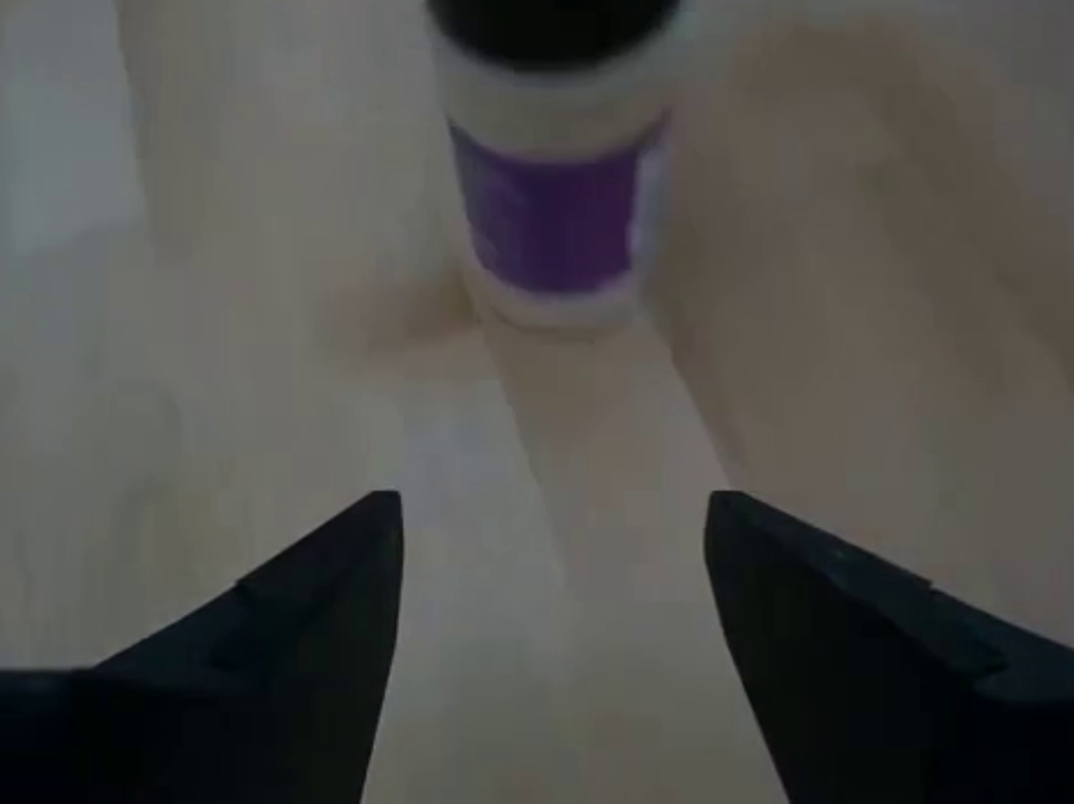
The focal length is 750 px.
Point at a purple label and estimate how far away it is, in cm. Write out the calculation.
Pixel: (561, 215)
Endpoints: (465, 211), (657, 207)
Size in the image = √((657 - 465)² + (211 - 207)²) = 192 px
True size ≈ 4.0 cm
Depth = focal length × true size / size in the image = 750 × 4.0 / 192 = 15.6 cm
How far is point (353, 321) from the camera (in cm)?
20.9
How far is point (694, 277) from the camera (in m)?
0.204
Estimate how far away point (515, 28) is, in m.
0.109
